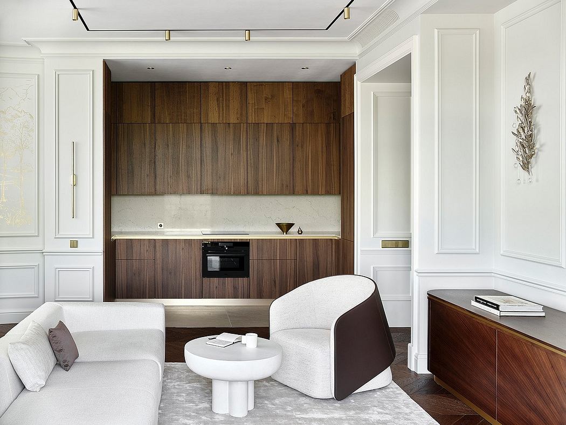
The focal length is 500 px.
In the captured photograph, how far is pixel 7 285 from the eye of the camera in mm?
5340

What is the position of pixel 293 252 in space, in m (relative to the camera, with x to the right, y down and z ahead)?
(0.13, 0.48, 6.11)

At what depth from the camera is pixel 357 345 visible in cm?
322

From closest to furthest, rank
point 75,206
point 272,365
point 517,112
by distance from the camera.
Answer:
1. point 272,365
2. point 517,112
3. point 75,206

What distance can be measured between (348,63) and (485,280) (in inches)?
108

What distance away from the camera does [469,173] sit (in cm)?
379

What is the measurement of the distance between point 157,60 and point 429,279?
3.44 m

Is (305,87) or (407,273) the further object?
(305,87)

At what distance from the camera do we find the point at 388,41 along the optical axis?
14.5 feet

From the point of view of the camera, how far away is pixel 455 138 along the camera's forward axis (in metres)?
3.79

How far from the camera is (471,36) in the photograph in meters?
3.79

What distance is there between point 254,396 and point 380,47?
3.23 metres

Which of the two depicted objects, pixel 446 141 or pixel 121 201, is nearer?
pixel 446 141

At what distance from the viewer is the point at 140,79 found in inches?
235

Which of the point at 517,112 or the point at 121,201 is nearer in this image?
the point at 517,112

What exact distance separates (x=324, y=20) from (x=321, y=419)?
129 inches

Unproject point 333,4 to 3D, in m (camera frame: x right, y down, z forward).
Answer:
(0.41, -1.67, 4.06)

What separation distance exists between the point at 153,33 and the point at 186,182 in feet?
6.51

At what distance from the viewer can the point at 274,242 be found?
6.10 m

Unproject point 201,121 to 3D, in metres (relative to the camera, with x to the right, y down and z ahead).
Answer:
(-1.00, -1.11, 6.18)

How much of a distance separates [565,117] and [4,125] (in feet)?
16.8

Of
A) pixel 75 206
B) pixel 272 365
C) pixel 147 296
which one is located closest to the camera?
pixel 272 365

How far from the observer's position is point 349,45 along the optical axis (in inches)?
202
